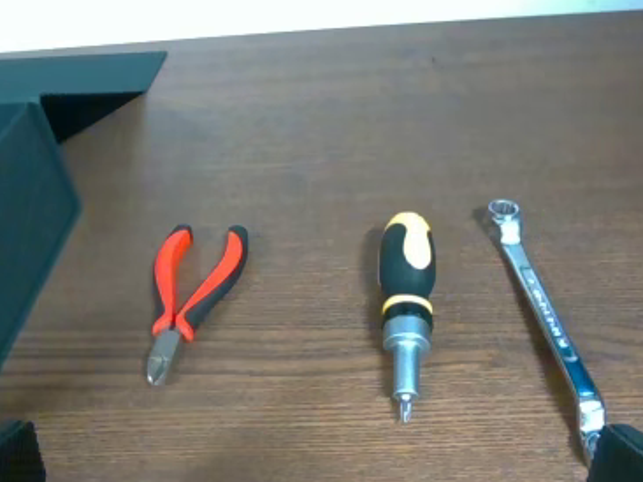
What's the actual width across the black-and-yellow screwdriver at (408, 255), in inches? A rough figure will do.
1
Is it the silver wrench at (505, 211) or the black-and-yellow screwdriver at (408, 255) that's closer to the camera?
black-and-yellow screwdriver
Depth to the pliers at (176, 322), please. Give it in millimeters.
290
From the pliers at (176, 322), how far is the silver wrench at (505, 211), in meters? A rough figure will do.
0.20
